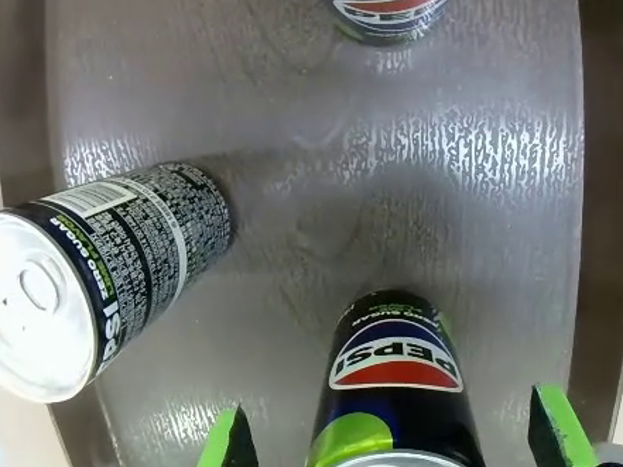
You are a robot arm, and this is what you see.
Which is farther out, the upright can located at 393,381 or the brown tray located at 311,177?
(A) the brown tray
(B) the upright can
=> (A) the brown tray
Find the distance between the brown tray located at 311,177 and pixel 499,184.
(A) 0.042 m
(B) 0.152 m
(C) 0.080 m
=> (C) 0.080 m
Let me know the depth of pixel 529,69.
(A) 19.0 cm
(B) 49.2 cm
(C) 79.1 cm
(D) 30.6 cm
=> (A) 19.0 cm
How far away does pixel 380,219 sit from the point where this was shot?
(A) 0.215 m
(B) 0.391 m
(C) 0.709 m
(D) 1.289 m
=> (A) 0.215 m
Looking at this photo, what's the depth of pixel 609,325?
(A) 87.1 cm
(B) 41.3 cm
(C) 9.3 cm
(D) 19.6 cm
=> (D) 19.6 cm
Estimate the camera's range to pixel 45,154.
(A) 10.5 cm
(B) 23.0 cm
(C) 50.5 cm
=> (B) 23.0 cm
